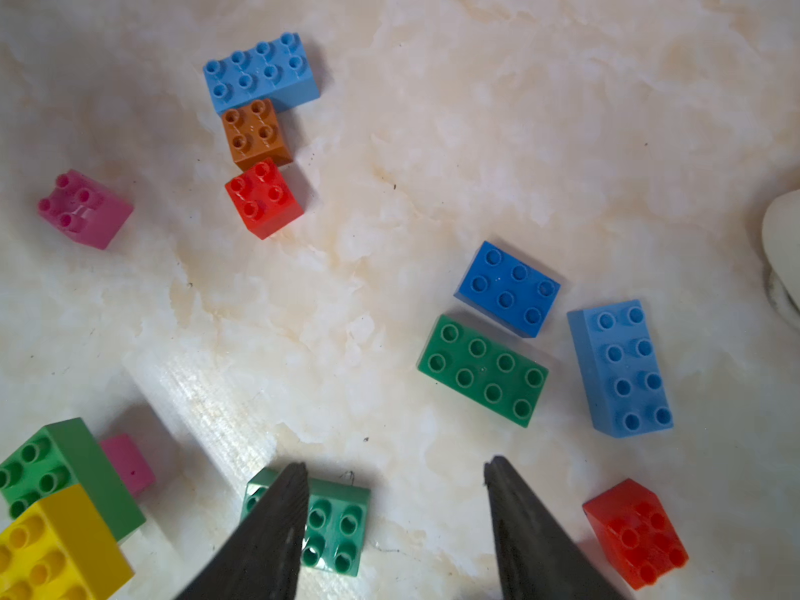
> What horizontal direction, left or right, takes the loose pink brick near (83,207) to the small green brick near (339,524) in this picture?
right
> Starting at the loose pink brick near (83,207) in the picture, would you move down or up to reach the small green brick near (339,524)?
down
> If the gripper moves 9 cm forward, will its fingertips overshoot the small green brick near (339,524)? Answer yes or no.
yes
